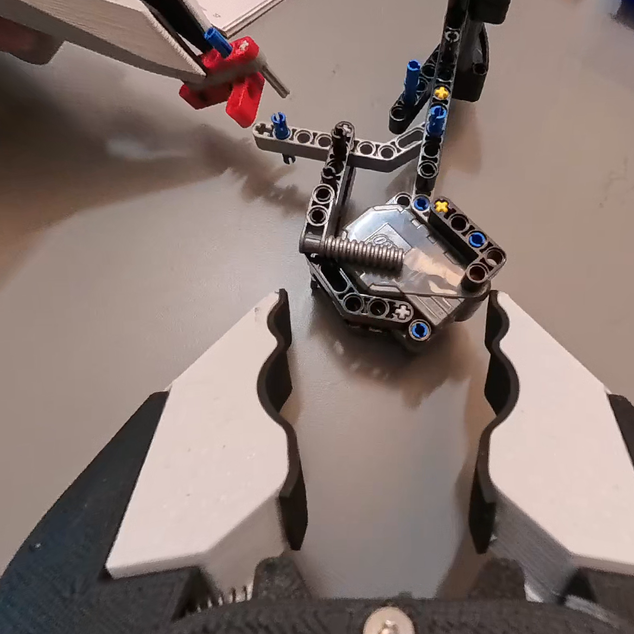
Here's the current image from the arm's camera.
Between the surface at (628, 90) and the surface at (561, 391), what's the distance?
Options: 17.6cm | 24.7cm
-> 24.7cm
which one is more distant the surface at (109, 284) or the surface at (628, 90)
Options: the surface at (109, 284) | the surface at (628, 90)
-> the surface at (628, 90)
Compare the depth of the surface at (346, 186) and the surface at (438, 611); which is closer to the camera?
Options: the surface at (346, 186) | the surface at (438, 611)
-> the surface at (438, 611)
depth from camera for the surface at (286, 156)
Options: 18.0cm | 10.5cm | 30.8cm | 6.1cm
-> 18.0cm
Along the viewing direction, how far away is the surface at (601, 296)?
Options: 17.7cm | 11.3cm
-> 17.7cm
